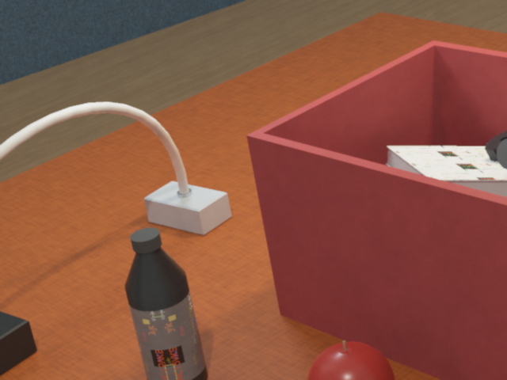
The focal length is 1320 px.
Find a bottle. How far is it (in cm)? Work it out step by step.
Location: (163, 312)
Endpoints: (130, 314), (191, 300)
Size in the image = √((191 − 130)² + (314 − 300)²) = 63 px
Physical size ≈ 6.2 cm
Depth = focal length × physical size ÷ size in the image = 1320 × 6.2 ÷ 63 = 129.9 cm
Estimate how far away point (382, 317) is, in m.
1.338
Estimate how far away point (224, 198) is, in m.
1.707
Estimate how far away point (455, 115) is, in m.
1.559
